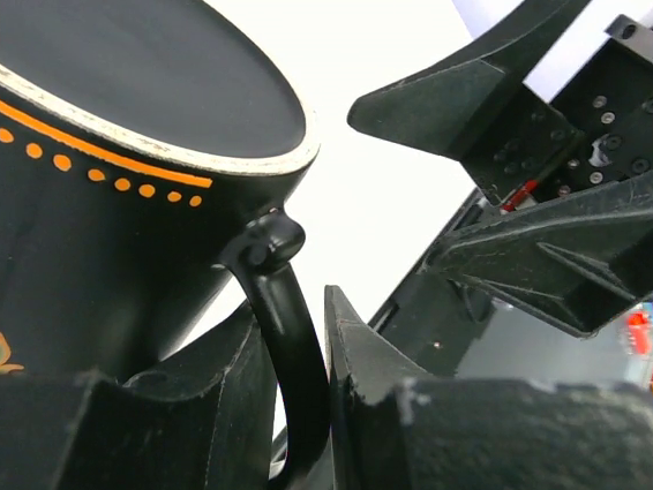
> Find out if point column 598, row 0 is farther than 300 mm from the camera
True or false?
true
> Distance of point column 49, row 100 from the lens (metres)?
0.066 m
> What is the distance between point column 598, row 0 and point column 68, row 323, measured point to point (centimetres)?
80.8 cm
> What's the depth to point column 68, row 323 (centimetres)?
9.2 cm
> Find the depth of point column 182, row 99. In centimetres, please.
9.1 cm
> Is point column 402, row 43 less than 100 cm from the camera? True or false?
true
